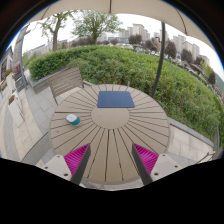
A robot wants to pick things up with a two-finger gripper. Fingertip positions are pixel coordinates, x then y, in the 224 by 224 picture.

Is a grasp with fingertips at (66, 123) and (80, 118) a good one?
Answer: Yes

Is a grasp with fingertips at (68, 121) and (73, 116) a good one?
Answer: No

